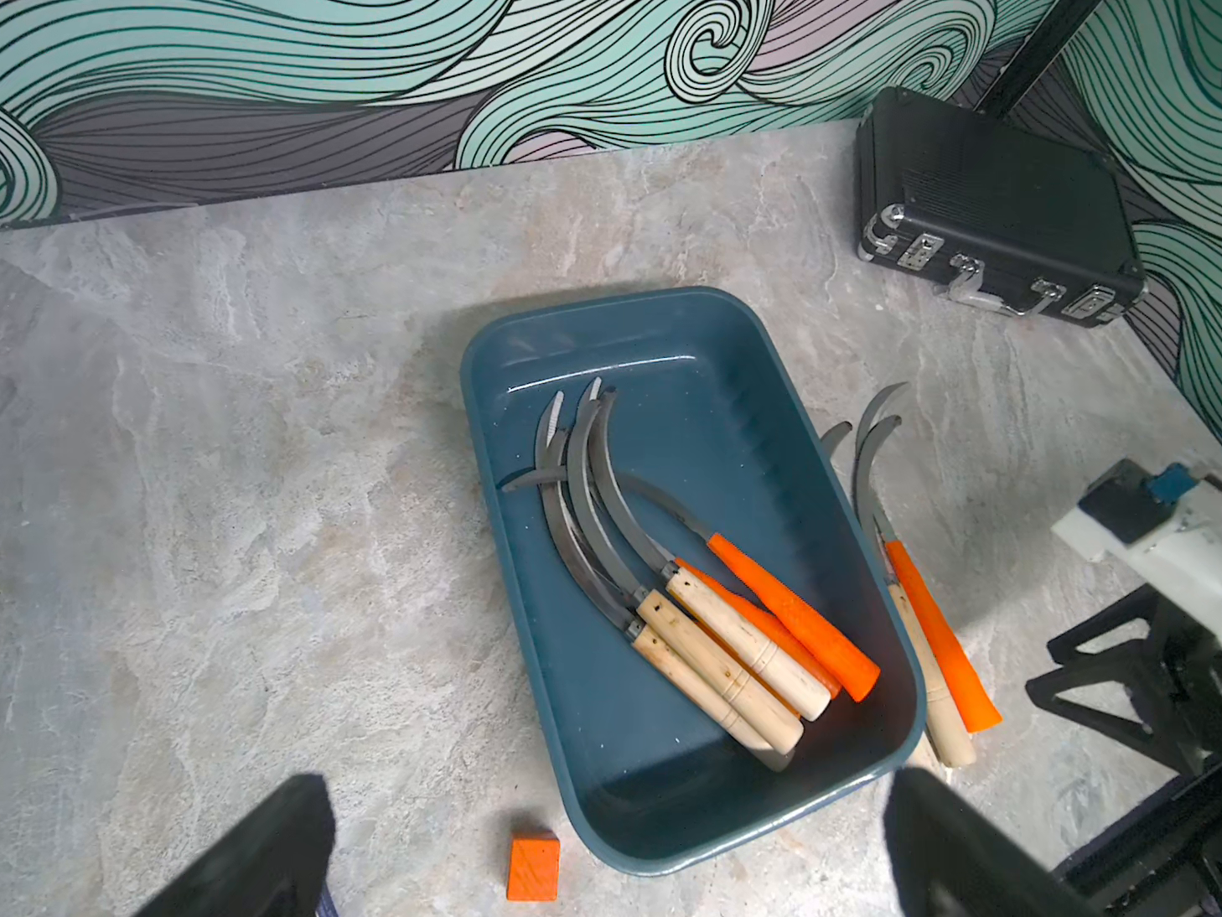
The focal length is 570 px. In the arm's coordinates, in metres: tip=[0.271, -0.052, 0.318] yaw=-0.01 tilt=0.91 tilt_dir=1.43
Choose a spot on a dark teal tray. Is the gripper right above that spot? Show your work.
Dark teal tray: at (682, 331)
Spot straight below the gripper: (531, 751)
Error right in the image: about 0.111 m
Error up in the image: about 0.309 m
Image right, in the arm's axes = (cos(yaw), sin(yaw)) = (cos(-0.01), sin(-0.01)) = (1.000, -0.010)
Image up, in the arm's axes = (-sin(yaw), cos(yaw)) = (0.010, 1.000)
Move = error right * image right + error up * image up = 0.111 * (1.000, -0.010) + 0.309 * (0.010, 1.000) = (0.114, 0.308) m
Target = tip + move = (0.271, -0.052) + (0.114, 0.308) = (0.385, 0.256) m
Length of the move = sqrt(0.114^2 + 0.308^2) = 0.328 m
Lined up (within 0.02 m)? 0.328 >= 0.02, so no
